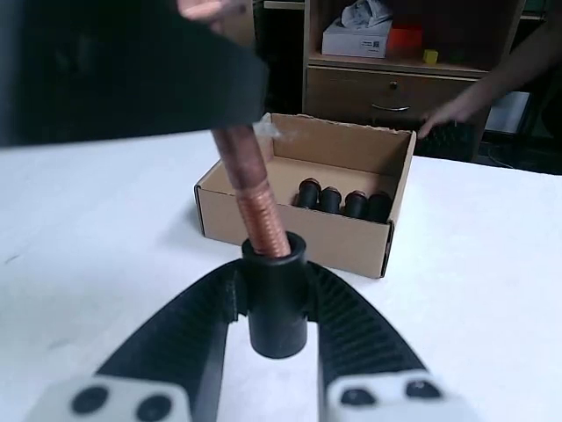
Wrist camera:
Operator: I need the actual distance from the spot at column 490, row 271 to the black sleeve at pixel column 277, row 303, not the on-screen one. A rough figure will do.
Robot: 23 cm.
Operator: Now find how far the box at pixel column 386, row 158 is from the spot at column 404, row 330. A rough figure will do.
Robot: 19 cm.
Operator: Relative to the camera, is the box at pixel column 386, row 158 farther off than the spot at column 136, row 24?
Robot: Yes.
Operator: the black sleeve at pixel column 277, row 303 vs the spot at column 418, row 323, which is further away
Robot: The spot at column 418, row 323.
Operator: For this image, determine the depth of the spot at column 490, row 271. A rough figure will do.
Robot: 29 cm.
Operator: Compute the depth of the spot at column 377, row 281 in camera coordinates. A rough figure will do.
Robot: 29 cm.
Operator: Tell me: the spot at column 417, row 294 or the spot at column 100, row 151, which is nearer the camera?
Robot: The spot at column 417, row 294.
